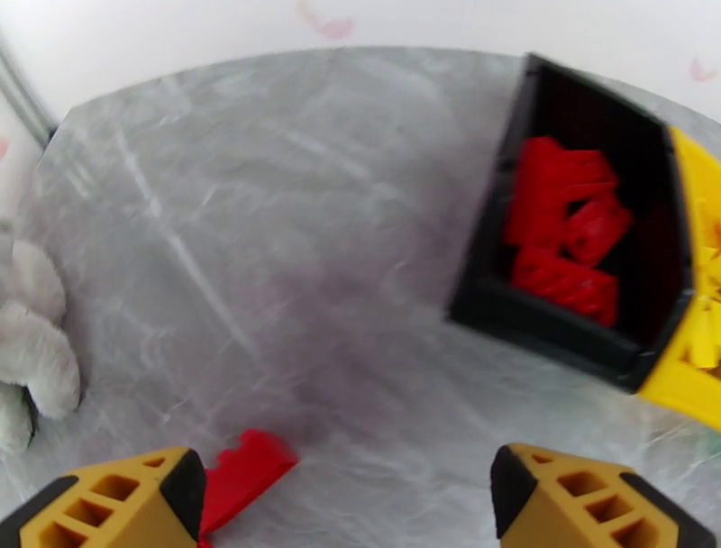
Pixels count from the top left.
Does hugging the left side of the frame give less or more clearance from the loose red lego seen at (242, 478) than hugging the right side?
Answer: less
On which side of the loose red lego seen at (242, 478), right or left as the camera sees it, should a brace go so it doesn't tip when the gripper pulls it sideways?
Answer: right
